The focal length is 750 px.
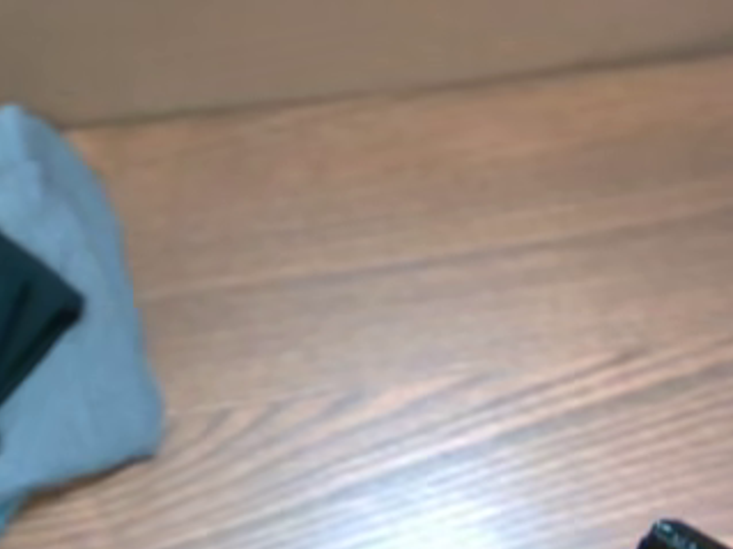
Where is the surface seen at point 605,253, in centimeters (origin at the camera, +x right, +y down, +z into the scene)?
(16.5, -1.4, 54.3)

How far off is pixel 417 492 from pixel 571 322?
15.9 centimetres

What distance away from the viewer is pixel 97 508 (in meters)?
0.409

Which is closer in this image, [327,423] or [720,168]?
[327,423]

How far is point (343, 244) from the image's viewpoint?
0.528m

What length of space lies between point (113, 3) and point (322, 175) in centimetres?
18.9

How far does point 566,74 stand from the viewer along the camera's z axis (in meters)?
0.645

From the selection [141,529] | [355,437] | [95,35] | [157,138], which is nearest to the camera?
[141,529]

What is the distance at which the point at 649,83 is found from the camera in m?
0.645

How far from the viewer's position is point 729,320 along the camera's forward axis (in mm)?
522

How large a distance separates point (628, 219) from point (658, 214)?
0.077 ft

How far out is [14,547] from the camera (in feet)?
1.284

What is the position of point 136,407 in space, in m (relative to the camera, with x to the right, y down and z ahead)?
(-0.129, 0.075, 0.407)

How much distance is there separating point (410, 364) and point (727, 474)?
19.4 centimetres

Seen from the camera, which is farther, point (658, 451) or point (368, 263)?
point (368, 263)

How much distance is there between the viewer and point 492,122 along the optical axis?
605 millimetres

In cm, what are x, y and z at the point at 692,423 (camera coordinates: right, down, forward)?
(19.7, 9.1, 47.7)

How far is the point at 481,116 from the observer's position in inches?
23.98

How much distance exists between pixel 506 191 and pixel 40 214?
328 mm

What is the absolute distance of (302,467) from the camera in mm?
436

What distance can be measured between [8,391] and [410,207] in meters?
0.302

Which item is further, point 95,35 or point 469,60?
point 469,60

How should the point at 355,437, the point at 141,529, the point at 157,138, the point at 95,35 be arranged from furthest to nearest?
the point at 157,138 > the point at 95,35 > the point at 355,437 > the point at 141,529
